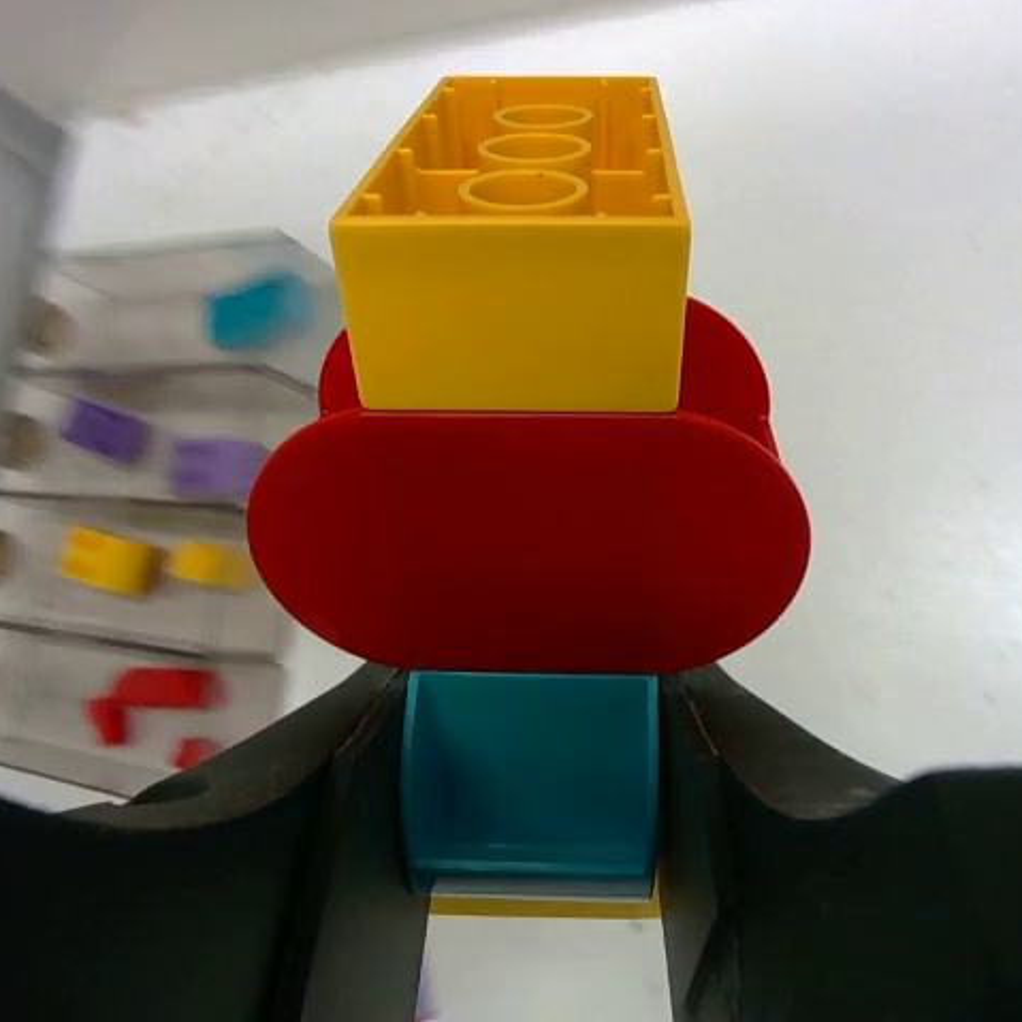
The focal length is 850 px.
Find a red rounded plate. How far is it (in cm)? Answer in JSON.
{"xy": [528, 543], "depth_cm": 8.6}
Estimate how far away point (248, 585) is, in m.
0.50
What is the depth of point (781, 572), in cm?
8.7
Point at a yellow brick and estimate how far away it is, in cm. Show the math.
Pixel: (515, 297)
Opposite edges: (331, 244), (690, 244)
Size in the image = 690 − 331 = 359 px
Actual size ≈ 3.1 cm
Distance from the camera = focal length × actual size / size in the image = 850 × 3.1 / 359 = 7.3 cm
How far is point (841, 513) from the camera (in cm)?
38.3
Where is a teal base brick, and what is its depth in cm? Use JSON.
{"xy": [532, 777], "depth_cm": 10.7}
